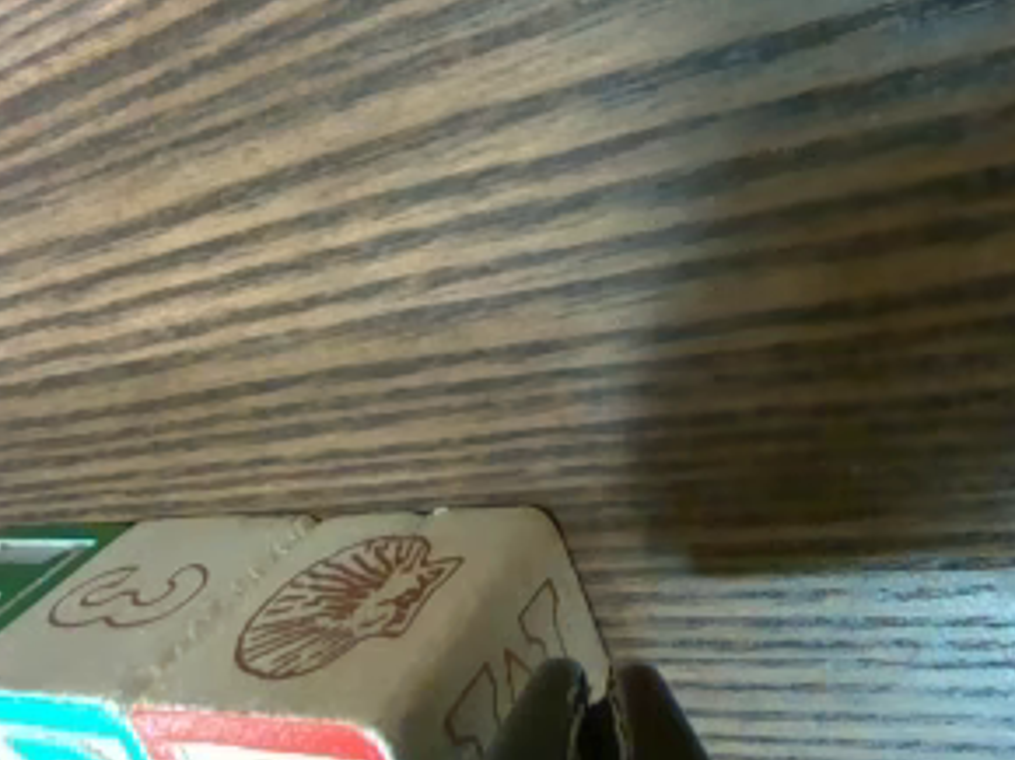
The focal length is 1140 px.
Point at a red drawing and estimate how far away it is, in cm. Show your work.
Pixel: (358, 597)
Edges: (240, 648), (452, 557)
Apparent size = √((452 - 240)² + (648 - 557)²) = 231 px
Actual size ≈ 2.1 cm
Distance = focal length × actual size / apparent size = 1140 × 2.1 / 231 = 10.4 cm
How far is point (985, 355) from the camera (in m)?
0.085
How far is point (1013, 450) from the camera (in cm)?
8.7
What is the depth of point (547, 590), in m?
0.107
